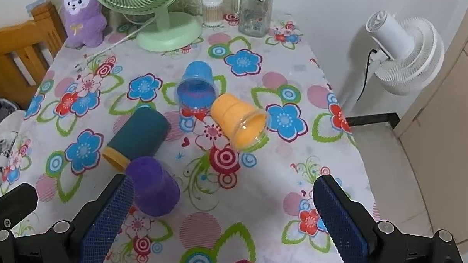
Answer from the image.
If this photo were flipped left-to-right, would the purple cup at (157, 191) appear to the left or right of the purple plush toy? -> left
Which would a vertical shutter slit moving right-to-left across the frame expose last, the white fan or the purple plush toy? -> the purple plush toy
If the white fan got shoved toward the orange cup at (240, 120), would it move to the right from the camera's view? -> no
If objects are stored in an array ordered by image column, with index 0 at the left, which gets the last index: the orange cup at (240, 120) or the purple cup at (157, 191)? -> the orange cup
